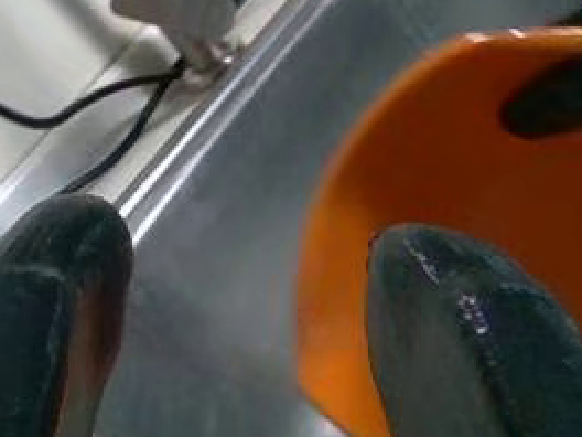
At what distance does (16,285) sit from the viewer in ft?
0.242

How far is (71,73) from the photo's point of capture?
0.552m

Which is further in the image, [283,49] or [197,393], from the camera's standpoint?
[283,49]

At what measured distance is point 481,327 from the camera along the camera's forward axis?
76mm

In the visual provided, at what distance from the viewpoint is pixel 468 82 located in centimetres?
30.0

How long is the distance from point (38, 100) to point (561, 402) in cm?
50.8

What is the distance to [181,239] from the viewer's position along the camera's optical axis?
1.550ft

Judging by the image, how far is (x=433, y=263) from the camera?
0.087 metres

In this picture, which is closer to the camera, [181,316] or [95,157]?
[181,316]

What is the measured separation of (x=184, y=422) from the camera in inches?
16.85

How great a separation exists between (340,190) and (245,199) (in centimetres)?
16.5

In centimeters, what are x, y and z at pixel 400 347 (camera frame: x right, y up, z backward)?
(1.1, -1.3, -9.5)

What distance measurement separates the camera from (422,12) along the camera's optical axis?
0.576 m

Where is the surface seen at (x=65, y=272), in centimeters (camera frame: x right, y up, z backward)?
(-2.0, -0.5, -7.7)

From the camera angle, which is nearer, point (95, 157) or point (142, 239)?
point (142, 239)

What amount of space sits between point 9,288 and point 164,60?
0.503 m

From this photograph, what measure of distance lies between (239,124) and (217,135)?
0.052 feet

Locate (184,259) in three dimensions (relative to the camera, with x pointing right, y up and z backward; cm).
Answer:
(-5.7, -2.2, -47.2)

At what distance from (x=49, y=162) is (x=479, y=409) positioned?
490 mm

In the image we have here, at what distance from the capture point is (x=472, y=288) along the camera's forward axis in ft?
0.265

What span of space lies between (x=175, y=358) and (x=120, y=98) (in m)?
0.187
